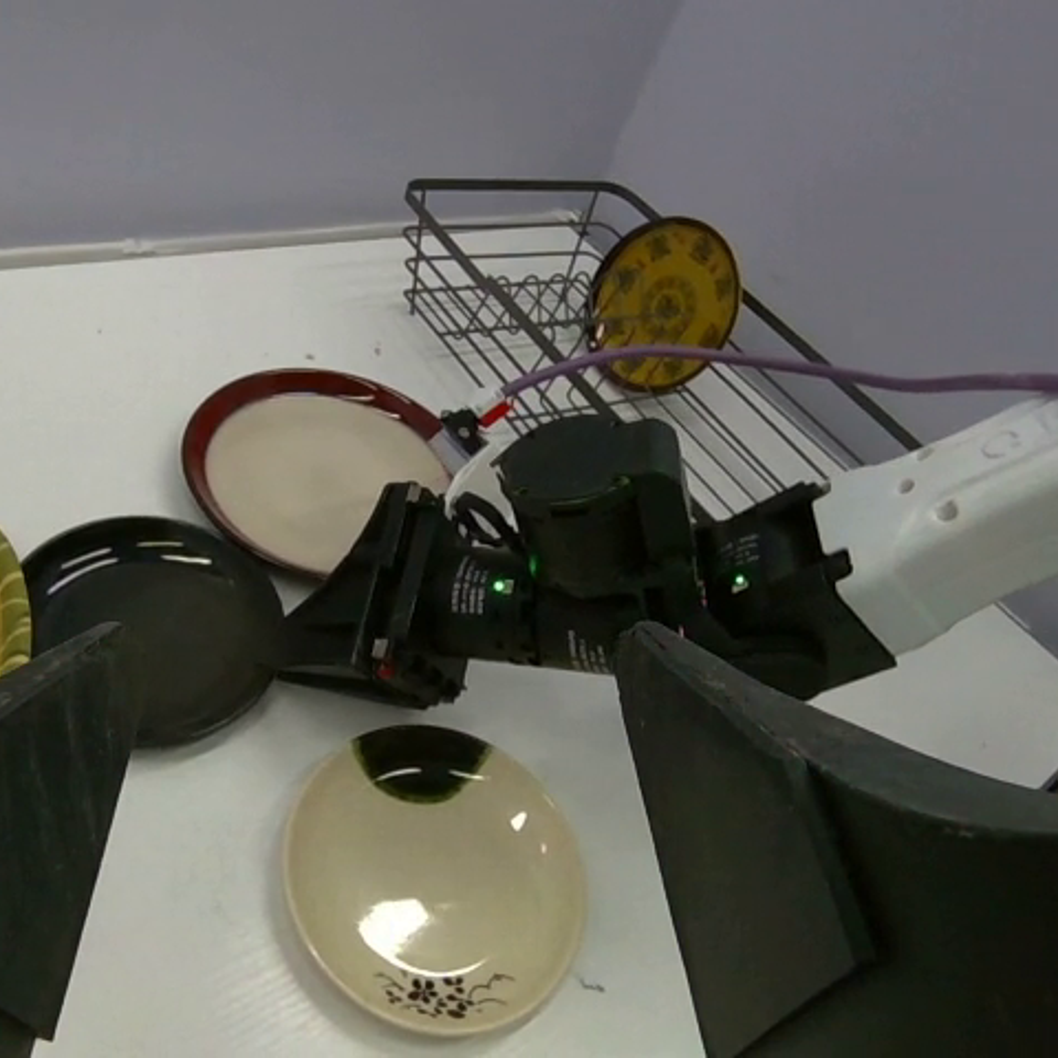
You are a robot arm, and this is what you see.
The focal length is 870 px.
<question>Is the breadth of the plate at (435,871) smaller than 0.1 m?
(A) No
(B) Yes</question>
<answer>A</answer>
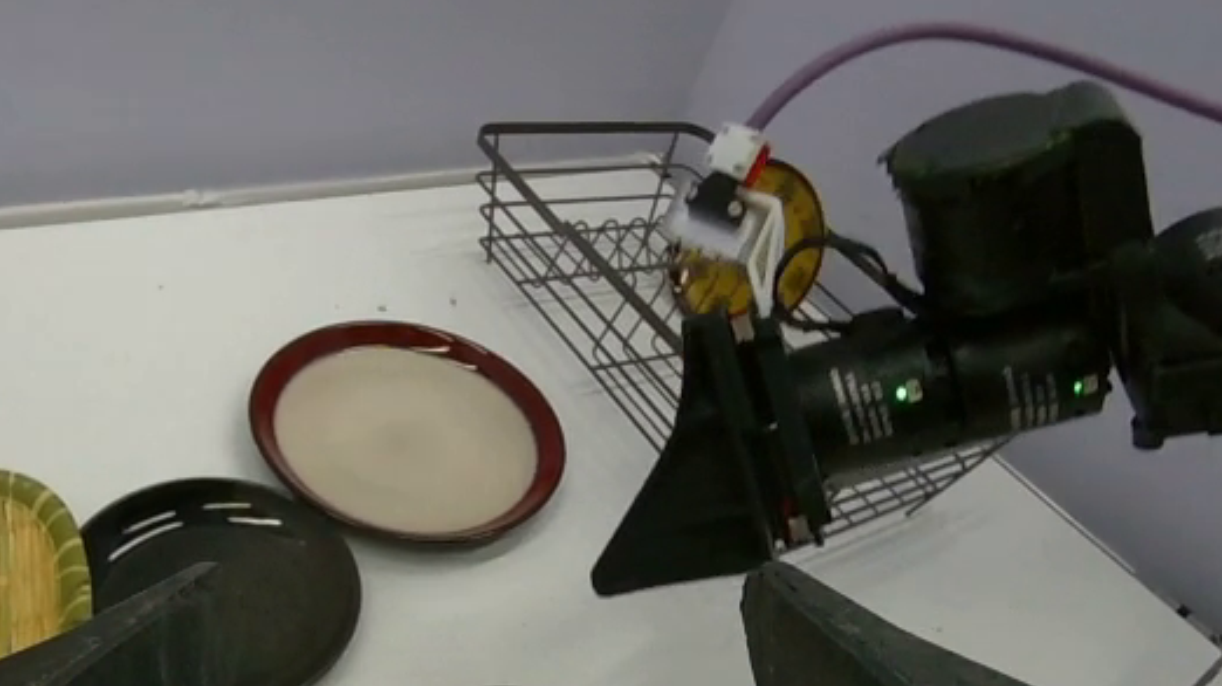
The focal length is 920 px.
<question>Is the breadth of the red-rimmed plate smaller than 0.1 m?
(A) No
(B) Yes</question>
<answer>A</answer>
